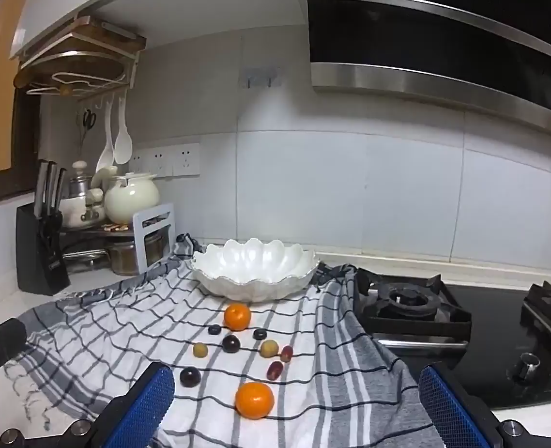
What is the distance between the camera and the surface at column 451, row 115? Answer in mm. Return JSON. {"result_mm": 632}
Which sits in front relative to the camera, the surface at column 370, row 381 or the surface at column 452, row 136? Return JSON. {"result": "surface at column 370, row 381"}
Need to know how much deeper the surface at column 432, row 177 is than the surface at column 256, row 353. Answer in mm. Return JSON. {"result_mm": 268}
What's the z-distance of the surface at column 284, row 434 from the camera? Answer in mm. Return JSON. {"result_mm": 259}
